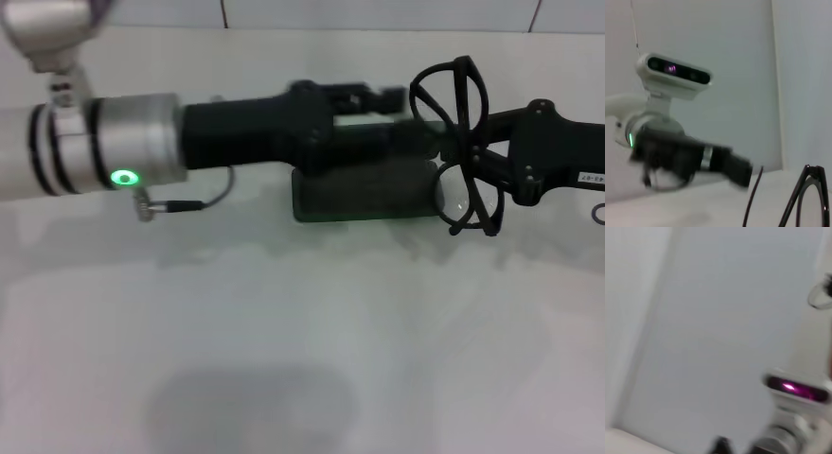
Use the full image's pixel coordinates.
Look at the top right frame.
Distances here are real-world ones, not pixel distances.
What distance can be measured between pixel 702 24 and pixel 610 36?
211mm

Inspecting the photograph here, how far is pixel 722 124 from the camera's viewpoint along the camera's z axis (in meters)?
0.73

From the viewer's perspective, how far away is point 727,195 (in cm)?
66.5

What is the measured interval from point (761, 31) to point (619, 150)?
45.7cm

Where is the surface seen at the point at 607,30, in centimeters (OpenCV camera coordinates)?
(-24.4, -18.3, 64.4)

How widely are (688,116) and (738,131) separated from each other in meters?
0.14

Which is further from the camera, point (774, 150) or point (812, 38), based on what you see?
point (774, 150)

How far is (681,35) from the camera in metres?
0.69

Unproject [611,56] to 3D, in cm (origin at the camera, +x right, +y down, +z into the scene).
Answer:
(-23.9, -12.8, 65.1)

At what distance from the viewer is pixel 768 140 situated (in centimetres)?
77.2

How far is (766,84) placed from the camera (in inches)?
29.73

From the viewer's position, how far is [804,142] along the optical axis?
0.69 m

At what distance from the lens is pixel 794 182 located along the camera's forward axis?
68.9cm

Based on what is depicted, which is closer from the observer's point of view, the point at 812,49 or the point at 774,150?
the point at 812,49

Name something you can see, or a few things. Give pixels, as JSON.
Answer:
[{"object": "glasses", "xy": [809, 199]}]

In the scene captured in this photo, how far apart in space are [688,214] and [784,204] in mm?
197

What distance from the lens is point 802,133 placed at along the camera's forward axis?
2.272 ft
